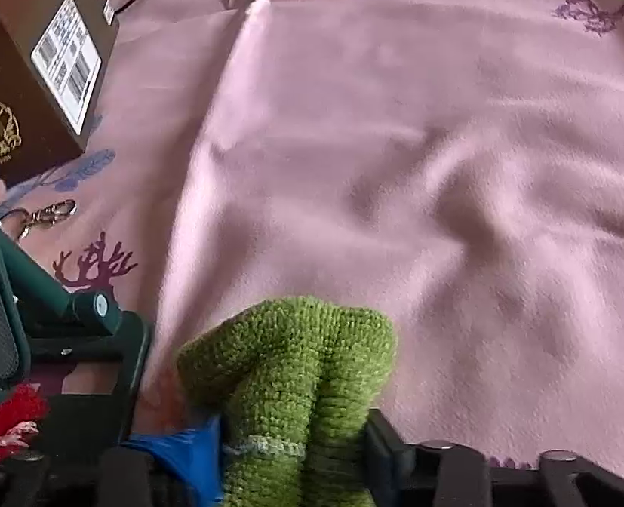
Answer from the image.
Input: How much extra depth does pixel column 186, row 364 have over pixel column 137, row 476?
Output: 6.9 cm
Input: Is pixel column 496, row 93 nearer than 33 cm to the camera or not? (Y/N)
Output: Y
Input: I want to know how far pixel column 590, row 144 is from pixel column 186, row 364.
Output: 18.2 cm
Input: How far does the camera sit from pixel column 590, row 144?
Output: 21.4 cm
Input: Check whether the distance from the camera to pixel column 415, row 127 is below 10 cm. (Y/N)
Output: N
